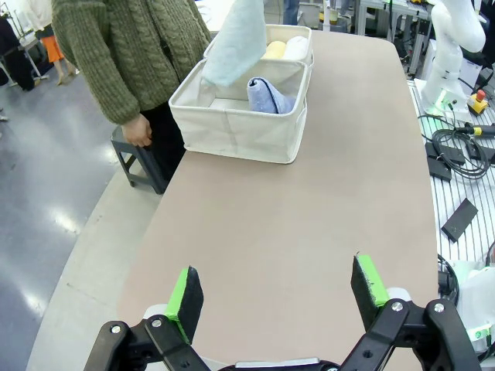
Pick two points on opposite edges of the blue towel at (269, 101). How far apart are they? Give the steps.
Actual size: about 5.7 cm
Opposite edges: (268, 113), (272, 85)
Size in pixels = sqrt((272 - 268)^2 + (113 - 85)^2) = 28 px
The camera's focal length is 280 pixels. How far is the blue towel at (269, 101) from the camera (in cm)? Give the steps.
Distance from the camera = focal length * actual size / size in pixels = 280 * 5.7 / 28 = 57.0 cm
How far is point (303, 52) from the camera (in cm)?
68.5
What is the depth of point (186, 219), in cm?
56.8
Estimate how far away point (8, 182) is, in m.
2.05
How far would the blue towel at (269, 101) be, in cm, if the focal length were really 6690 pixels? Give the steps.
Distance from the camera = focal length * actual size / size in pixels = 6690 * 5.7 / 28 = 1361.9 cm
